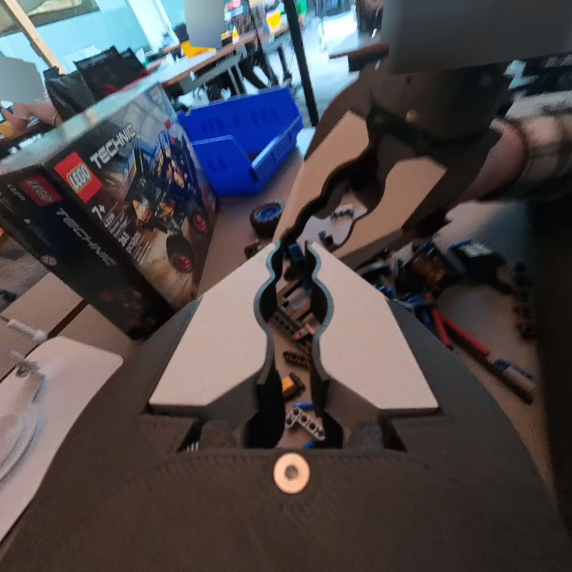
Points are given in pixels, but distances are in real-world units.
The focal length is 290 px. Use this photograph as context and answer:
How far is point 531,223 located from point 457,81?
0.572 feet

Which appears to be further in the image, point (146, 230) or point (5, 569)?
point (146, 230)

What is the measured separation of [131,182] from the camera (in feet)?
0.907

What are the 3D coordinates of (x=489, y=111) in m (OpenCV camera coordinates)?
(0.108, -0.093, 0.145)

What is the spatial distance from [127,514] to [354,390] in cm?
4.7

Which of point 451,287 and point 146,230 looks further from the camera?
point 146,230

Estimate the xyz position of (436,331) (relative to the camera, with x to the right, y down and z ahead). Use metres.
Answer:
(0.123, 0.036, 0.231)

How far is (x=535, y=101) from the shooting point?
48.5cm

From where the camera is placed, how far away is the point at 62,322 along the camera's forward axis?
0.402 metres

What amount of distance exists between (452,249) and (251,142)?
0.504m

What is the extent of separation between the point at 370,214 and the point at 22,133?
427.7 cm

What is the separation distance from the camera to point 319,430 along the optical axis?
0.208 metres

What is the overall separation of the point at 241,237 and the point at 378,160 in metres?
0.258

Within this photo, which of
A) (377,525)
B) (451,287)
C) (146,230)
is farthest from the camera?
(146,230)

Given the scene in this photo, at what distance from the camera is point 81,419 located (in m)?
0.064

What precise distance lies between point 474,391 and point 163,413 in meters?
0.071

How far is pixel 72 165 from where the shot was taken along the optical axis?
216 millimetres

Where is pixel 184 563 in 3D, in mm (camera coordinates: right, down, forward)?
(-14, 39, 42)

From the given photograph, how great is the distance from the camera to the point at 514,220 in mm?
281

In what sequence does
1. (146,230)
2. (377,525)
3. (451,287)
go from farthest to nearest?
(146,230)
(451,287)
(377,525)

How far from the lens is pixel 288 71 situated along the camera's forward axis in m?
3.322

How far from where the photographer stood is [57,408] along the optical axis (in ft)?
0.973
